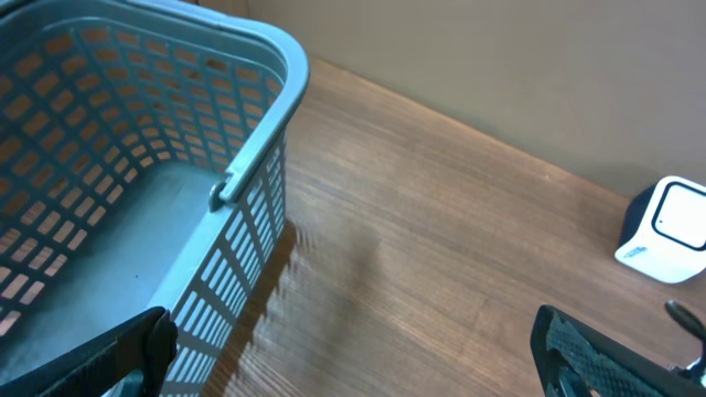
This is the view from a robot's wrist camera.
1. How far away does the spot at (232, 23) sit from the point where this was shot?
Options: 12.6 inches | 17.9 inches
12.6 inches
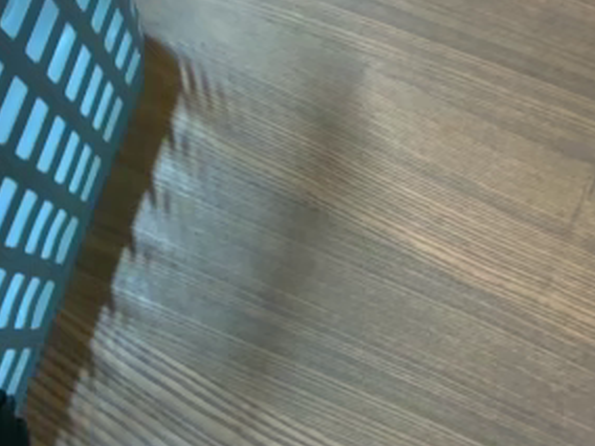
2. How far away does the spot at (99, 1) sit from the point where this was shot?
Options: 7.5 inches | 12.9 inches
12.9 inches
